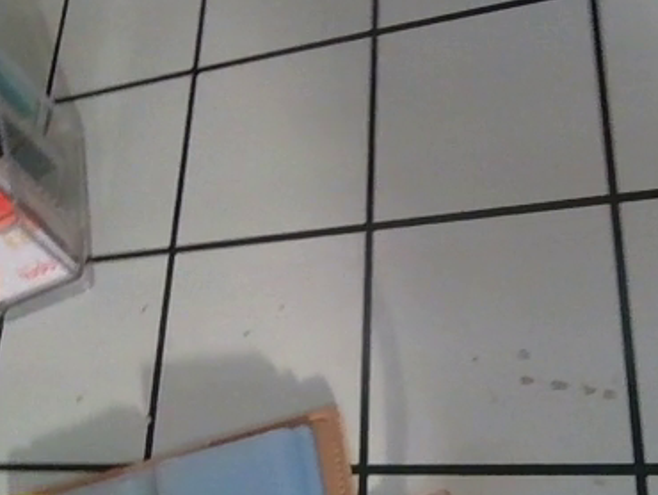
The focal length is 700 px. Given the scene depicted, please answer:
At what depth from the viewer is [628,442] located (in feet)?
0.761

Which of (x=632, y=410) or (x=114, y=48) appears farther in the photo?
(x=114, y=48)

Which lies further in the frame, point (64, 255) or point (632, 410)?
point (64, 255)

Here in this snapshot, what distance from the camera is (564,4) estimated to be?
30.2 centimetres

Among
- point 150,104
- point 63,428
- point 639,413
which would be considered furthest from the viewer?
point 150,104

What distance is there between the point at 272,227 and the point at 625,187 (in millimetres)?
151

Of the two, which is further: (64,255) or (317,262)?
(64,255)

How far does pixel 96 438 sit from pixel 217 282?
3.49 inches

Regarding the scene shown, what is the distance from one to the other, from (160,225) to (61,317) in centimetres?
6.8

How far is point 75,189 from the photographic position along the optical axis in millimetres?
368

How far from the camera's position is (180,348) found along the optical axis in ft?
1.043

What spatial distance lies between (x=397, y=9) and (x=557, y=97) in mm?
94

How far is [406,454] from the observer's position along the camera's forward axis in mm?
261

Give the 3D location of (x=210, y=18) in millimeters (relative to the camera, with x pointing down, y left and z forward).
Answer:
(-122, 63, 384)

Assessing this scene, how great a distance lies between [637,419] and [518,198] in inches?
3.78

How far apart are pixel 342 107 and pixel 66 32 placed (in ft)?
0.652

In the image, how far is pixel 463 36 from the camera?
316mm

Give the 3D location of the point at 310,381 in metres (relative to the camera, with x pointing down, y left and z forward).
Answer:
(0.055, 0.007, 0.287)

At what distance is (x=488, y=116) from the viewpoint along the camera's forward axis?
0.976 ft

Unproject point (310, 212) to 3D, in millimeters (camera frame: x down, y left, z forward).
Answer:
(-15, 8, 316)

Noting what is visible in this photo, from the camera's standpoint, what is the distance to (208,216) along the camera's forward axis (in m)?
0.337

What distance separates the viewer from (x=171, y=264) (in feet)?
1.107

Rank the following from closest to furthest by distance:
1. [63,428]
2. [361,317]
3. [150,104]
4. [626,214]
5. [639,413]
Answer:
[639,413]
[626,214]
[361,317]
[63,428]
[150,104]
